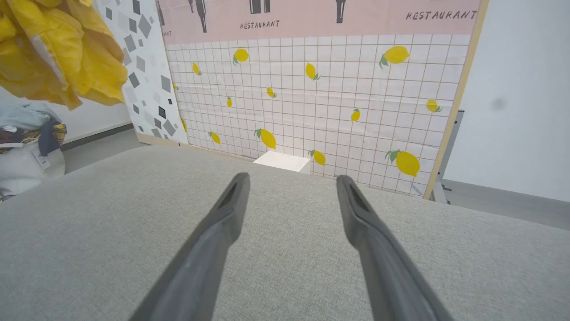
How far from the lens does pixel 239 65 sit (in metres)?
0.930

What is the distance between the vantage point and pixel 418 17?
0.610m

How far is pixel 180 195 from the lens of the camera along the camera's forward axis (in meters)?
0.359

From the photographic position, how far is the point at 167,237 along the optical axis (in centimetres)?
27.7

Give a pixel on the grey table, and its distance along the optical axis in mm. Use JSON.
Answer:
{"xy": [285, 267], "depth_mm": 237}

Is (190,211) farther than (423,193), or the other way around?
(423,193)

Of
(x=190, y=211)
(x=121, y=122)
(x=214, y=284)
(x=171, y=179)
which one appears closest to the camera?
(x=214, y=284)

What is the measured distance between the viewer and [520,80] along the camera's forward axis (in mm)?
669

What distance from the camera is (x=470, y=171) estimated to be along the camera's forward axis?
0.847 meters

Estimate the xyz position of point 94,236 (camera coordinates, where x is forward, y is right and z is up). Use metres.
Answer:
(0.284, -0.258, -0.102)

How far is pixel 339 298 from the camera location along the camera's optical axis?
0.205 meters

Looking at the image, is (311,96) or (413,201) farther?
(311,96)

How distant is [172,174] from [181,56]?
0.865 m

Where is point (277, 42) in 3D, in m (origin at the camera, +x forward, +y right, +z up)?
(0.819, -0.036, 0.440)

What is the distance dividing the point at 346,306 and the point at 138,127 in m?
1.696

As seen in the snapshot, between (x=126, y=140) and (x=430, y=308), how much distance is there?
6.491 ft

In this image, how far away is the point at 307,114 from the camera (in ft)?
2.900

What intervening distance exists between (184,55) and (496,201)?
149.3cm
